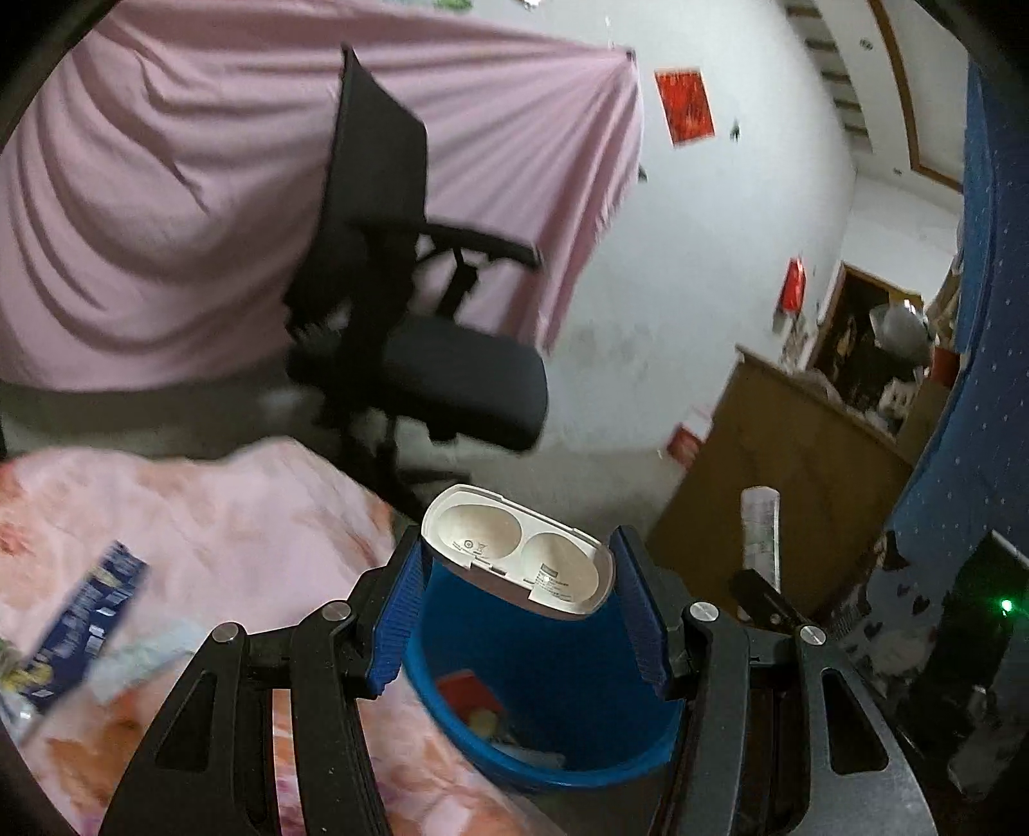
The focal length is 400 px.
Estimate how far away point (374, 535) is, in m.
0.31
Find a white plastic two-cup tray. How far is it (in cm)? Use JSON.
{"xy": [515, 554], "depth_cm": 10.9}
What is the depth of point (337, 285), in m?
0.54
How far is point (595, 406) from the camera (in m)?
1.67
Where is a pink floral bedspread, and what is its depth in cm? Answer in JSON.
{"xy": [213, 515], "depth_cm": 18.6}
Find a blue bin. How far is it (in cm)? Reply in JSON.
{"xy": [547, 676], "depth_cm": 41.6}
